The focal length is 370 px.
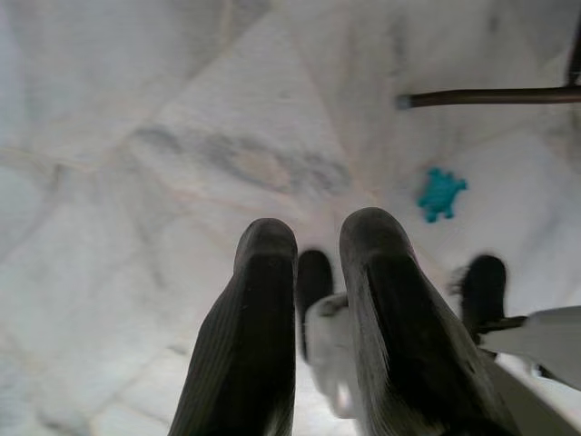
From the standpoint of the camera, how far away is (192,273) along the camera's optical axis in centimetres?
65.2

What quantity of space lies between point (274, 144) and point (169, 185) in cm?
20.0

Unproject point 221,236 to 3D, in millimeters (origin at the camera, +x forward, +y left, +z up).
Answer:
(651, 125, -33)

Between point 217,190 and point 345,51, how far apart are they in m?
0.336

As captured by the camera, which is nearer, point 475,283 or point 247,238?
point 247,238

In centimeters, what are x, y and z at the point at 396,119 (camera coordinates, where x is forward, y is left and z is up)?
(65.2, -18.4, 17.5)

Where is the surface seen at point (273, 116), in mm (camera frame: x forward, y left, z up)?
(651, 33, 179)

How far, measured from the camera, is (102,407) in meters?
0.653

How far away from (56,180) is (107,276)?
0.195 metres

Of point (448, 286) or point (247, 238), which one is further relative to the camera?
point (448, 286)

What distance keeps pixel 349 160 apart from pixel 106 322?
0.520 meters

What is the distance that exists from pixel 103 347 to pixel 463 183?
2.290ft

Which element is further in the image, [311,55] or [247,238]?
[311,55]

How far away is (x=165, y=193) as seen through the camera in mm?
653

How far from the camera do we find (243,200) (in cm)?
65.1

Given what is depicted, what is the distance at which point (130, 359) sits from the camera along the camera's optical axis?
65.3 cm

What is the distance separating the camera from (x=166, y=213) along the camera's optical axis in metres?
0.653

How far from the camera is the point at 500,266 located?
2.117ft

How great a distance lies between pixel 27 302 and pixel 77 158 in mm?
273

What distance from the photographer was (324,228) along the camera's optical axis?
25.62 inches

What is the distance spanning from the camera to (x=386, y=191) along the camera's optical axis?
65.0 cm
